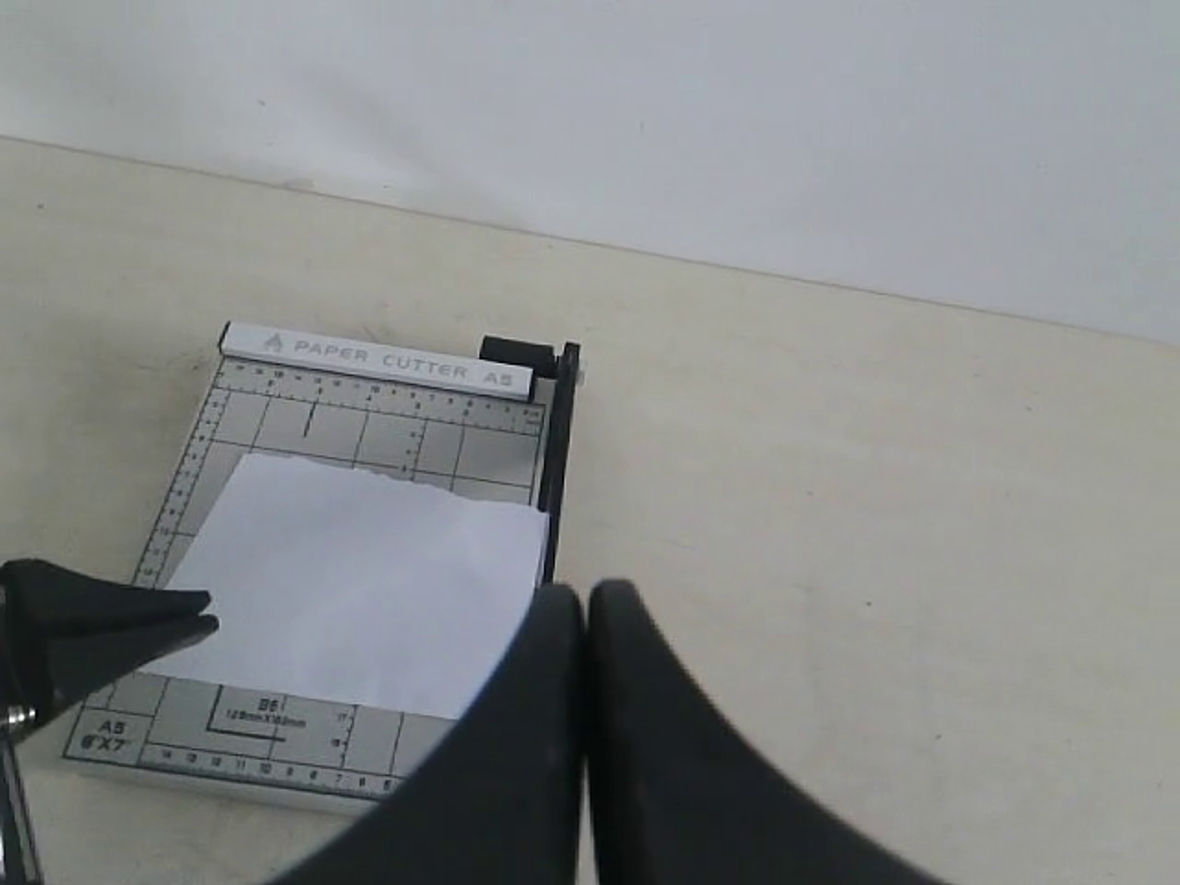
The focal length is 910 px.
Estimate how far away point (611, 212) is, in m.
0.579
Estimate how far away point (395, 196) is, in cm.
59.7
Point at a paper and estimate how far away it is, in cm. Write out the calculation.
Location: (365, 589)
Opposite edges: (329, 699), (369, 472)
Size in the image = sqrt((369 - 329)^2 + (699 - 472)^2) = 230 px
Real size: about 10.9 cm
Distance from the camera = focal length * real size / size in the image = 910 * 10.9 / 230 = 43.1 cm
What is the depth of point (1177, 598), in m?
0.504
